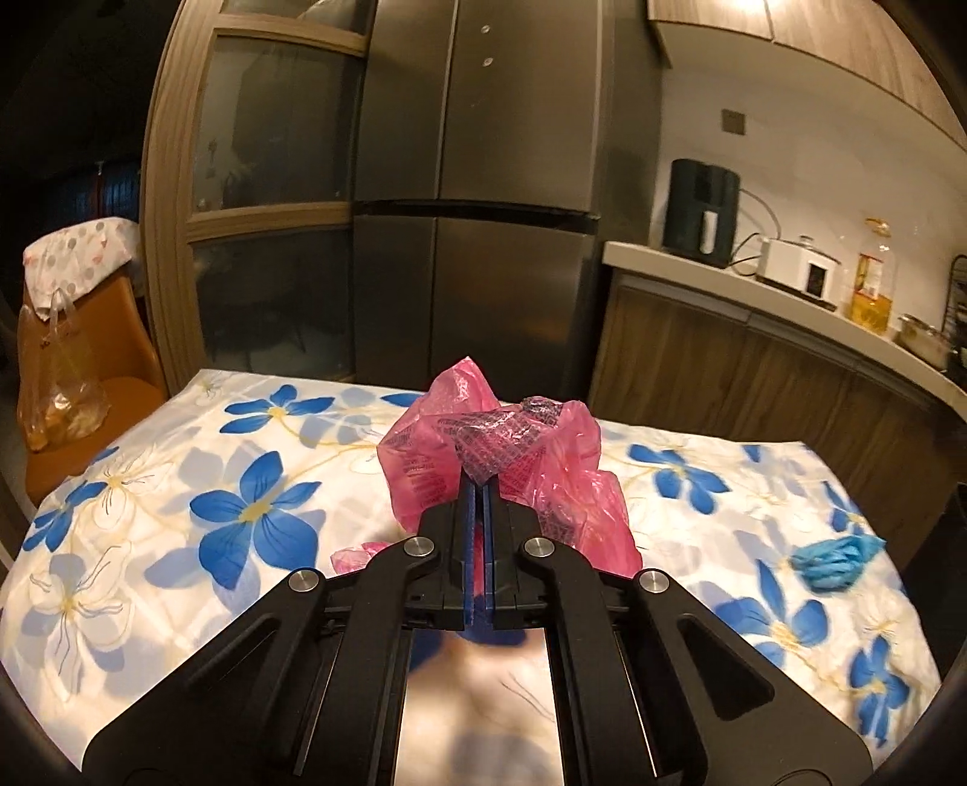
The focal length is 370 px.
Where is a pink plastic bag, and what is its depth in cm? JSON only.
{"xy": [542, 446], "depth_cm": 11.7}
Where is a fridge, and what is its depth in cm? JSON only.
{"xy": [512, 121], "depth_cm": 59.7}
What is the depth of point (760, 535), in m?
0.199
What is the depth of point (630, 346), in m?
0.761
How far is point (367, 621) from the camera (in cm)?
5.5
